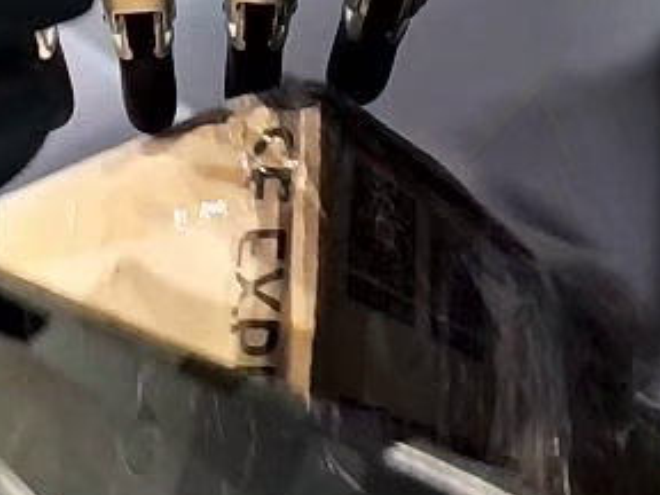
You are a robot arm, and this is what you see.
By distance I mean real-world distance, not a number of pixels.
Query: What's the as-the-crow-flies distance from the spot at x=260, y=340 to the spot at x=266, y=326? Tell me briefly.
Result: Roughly 3mm.
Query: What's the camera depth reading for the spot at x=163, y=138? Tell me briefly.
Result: Around 147mm.
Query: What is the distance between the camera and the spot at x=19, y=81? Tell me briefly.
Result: Close to 60mm.
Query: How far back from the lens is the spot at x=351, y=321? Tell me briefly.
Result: Close to 129mm.
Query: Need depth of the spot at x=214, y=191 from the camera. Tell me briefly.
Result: 136mm from the camera.
